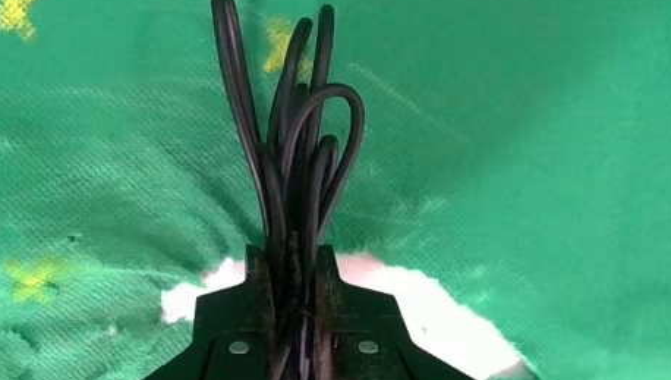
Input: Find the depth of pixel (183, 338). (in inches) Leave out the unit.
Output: 6.6
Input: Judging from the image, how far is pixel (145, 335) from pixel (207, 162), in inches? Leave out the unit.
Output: 2.0
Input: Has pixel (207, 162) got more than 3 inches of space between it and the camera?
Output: yep
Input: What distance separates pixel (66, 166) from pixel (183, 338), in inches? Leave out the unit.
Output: 2.2
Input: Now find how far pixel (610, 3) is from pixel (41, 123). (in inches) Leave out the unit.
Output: 5.9
